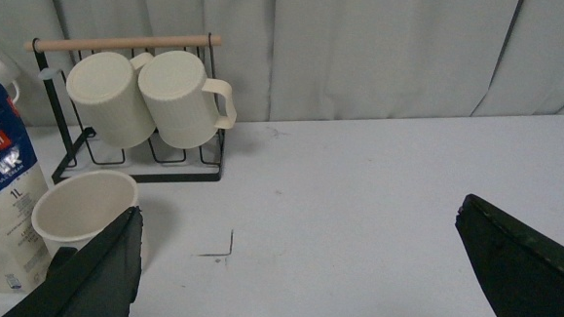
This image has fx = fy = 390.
Q: What distance along the pointing axis separates the jaws from the cup at (87, 210) in cm? Format: JSON
A: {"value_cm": 23.8}
Q: Alignment to the cup at (87, 210), two components please: lateral and vertical. Measure in cm. Format: JSON Positive means right and up.
A: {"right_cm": -18.8, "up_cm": -22.3}
